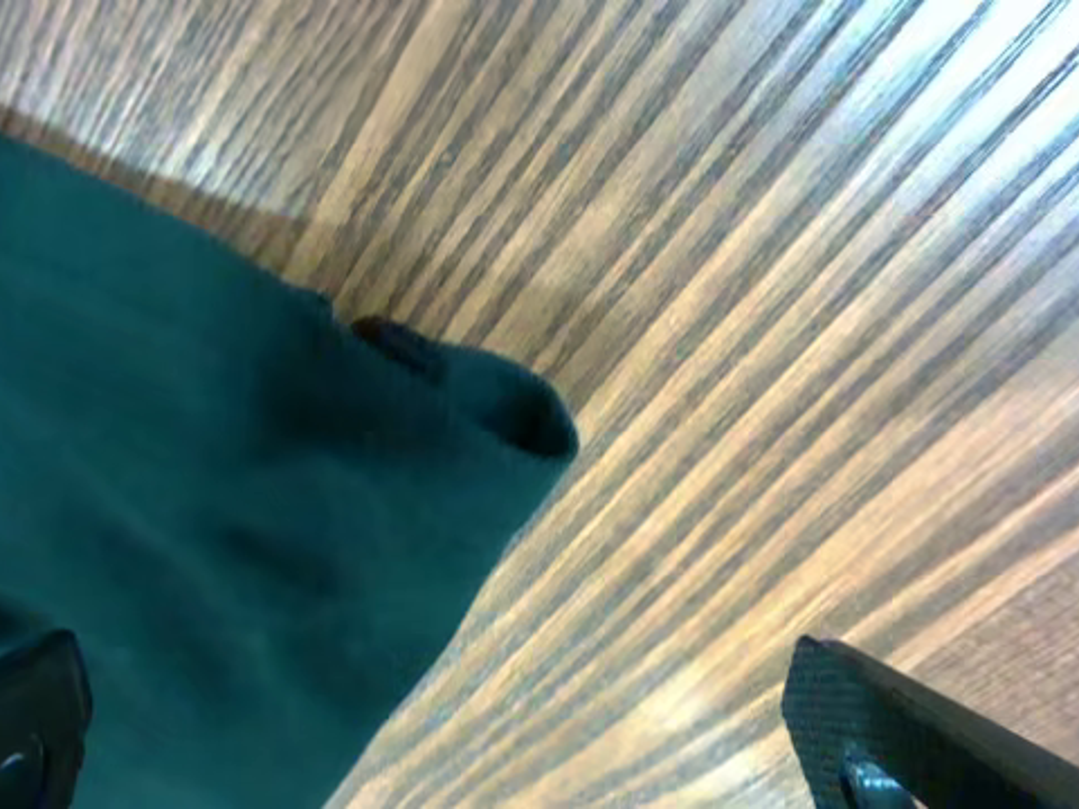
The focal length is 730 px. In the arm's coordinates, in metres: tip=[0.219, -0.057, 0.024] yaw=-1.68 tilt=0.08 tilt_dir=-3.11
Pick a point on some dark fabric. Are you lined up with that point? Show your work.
Dark fabric: at (84, 439)
Spot straight below the gripper: (451, 520)
Error right in the image ~ -0.062 m
Error up in the image ~ 0.012 m
Image right, in the arm's axes = (cos(yaw), sin(yaw)) = (cos(-1.68), sin(-1.68)) = (-0.109, -0.994)
Image up, in the arm's axes = (-sin(yaw), cos(yaw)) = (0.994, -0.109)
Move = error right * image right + error up * image up = -0.062 * (-0.109, -0.994) + 0.012 * (0.994, -0.109) = (0.019, 0.060) m
New position = tip + move = (0.219, -0.057) + (0.019, 0.060) = (0.238, 0.003) m
Length of the move = sqrt(0.019**2 + 0.060**2) = 0.063 m
Lined up (within 0.02 m)? 0.063 >= 0.02, so no
